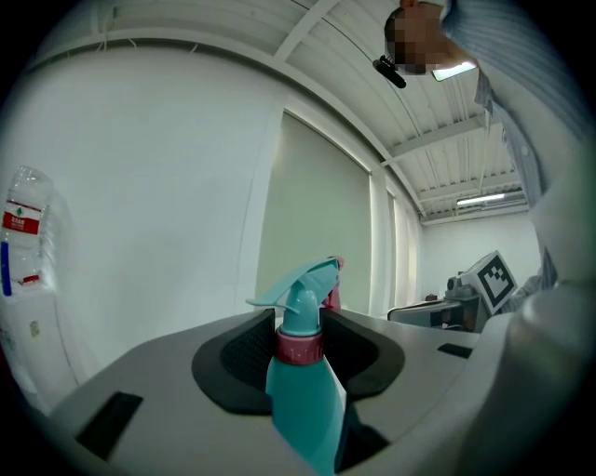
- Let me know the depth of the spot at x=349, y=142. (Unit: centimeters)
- Looks like 146.4 centimeters.
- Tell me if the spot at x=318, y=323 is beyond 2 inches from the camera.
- yes
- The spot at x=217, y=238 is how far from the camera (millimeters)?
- It's about 574 millimeters away.
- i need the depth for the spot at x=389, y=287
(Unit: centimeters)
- It's roughly 167.2 centimeters from the lens.
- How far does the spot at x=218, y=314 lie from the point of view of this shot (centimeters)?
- Close to 53.4 centimeters.
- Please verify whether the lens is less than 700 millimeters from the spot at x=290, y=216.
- no
